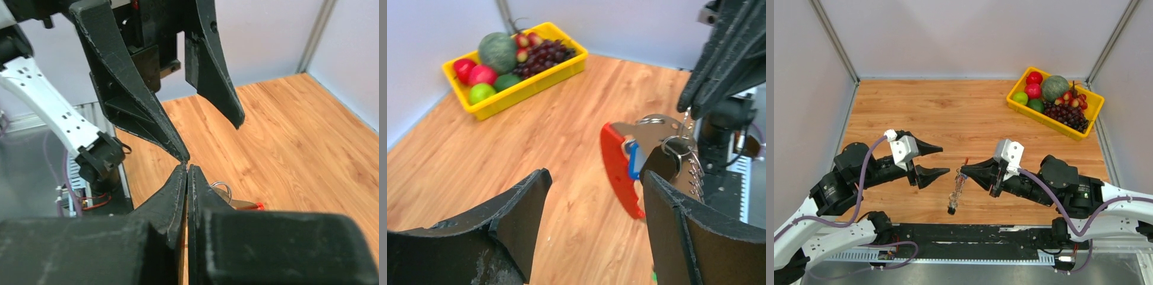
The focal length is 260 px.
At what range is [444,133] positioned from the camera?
2.303 ft

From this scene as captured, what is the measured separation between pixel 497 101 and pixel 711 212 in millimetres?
665

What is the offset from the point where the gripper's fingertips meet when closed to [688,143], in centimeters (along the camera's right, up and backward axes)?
(5.8, 1.8, -0.3)

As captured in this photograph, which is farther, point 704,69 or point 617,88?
point 617,88

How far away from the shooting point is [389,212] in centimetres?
57.5

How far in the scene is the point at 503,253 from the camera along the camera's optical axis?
0.267 feet

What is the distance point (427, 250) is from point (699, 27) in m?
0.819

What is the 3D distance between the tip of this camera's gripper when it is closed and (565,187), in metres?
0.418

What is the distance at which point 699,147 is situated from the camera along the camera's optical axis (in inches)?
22.10

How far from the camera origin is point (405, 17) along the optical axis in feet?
2.191

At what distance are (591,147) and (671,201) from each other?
520 mm

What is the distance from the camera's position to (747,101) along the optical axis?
0.448 meters

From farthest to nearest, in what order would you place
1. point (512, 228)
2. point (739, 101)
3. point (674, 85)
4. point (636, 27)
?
1. point (636, 27)
2. point (674, 85)
3. point (739, 101)
4. point (512, 228)

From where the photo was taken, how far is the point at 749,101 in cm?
44.8

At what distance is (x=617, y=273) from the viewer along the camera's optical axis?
1.443 ft

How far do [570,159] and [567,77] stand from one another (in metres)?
0.289

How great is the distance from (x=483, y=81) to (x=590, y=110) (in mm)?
302

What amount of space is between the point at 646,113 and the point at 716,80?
1.799 ft

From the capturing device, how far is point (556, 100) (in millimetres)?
727

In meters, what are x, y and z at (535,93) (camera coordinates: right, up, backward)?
(-0.116, 0.140, -0.749)

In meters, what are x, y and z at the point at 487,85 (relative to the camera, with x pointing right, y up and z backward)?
(-0.233, 0.150, -0.700)

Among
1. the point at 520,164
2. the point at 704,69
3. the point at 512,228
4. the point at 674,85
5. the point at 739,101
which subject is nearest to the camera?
the point at 512,228

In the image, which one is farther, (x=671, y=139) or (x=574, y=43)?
(x=574, y=43)

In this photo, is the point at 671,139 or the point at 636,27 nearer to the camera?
the point at 671,139

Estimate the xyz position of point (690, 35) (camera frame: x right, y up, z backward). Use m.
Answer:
(0.333, 0.313, -0.721)

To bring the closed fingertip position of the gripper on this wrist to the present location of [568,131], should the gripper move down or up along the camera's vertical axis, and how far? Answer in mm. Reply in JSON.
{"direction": "up", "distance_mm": 45}

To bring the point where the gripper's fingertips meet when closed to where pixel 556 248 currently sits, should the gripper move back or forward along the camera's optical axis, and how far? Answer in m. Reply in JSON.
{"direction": "forward", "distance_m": 0.332}
